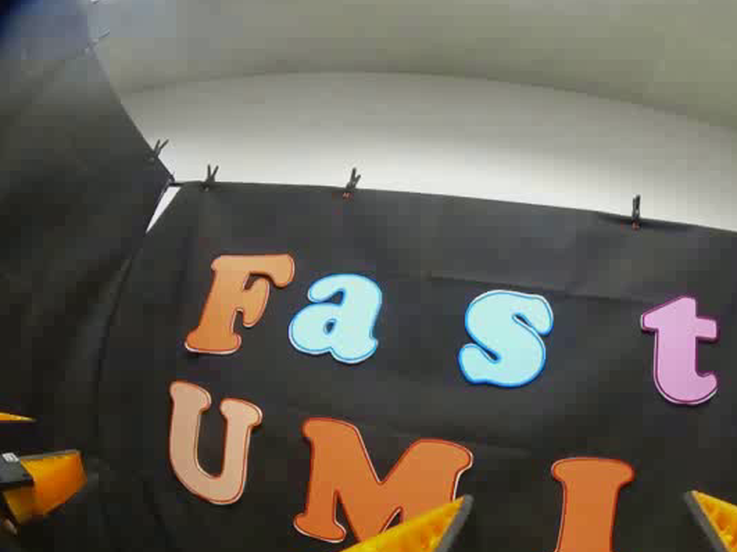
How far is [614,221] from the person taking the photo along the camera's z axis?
0.980 m

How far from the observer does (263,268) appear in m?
1.135

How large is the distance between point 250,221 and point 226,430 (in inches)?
24.27

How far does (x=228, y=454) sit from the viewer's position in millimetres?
915

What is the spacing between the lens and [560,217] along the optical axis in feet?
3.343

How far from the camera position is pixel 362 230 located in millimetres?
1135

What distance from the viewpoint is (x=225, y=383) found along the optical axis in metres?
1.001

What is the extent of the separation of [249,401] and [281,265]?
368mm

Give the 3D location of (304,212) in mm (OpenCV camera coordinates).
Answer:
(-180, -190, 1221)

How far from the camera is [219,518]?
86.8 cm

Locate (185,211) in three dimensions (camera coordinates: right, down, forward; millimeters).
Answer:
(-604, -237, 1355)

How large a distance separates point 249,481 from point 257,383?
24.2cm

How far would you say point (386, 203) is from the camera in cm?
116.7

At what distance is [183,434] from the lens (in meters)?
0.949

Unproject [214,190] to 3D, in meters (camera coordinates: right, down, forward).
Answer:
(-0.513, -0.305, 1.378)

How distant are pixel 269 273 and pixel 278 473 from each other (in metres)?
0.516
